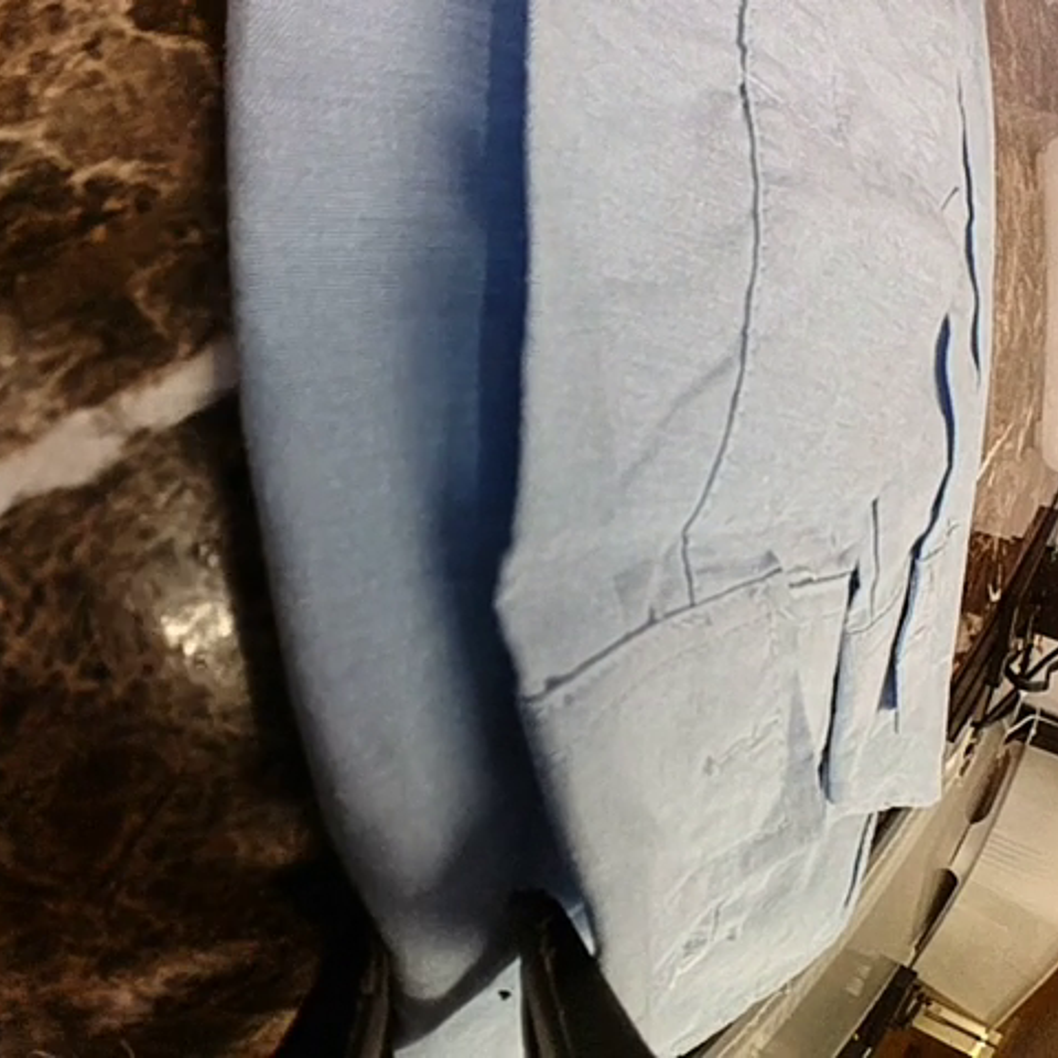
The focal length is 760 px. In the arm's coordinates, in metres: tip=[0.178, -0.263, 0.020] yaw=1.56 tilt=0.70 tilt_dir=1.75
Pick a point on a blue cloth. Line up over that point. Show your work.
Blue cloth: at (732, 391)
Going straight down, the gripper lands at: (457, 931)
Offset right in the picture ≈ 0.060 m
Offset up in the picture ≈ 0.067 m
Picture right, in the arm's axes = (cos(yaw), sin(yaw)) = (cos(1.56), sin(1.56)) = (0.011, 1.000)
Picture up, in the arm's axes = (-sin(yaw), cos(yaw)) = (-1.000, 0.011)
Move = offset right · picture right + offset up · picture up = 0.060 · (0.011, 1.000) + 0.067 · (-1.000, 0.011) = (-0.066, 0.061) m
Target = tip + move = (0.178, -0.263) + (-0.066, 0.061) = (0.112, -0.202) m
Distance to move = √((-0.066)² + 0.061²) = 0.090 m
Already lined up (within 0.02 m)? 0.090 ≥ 0.02, so no
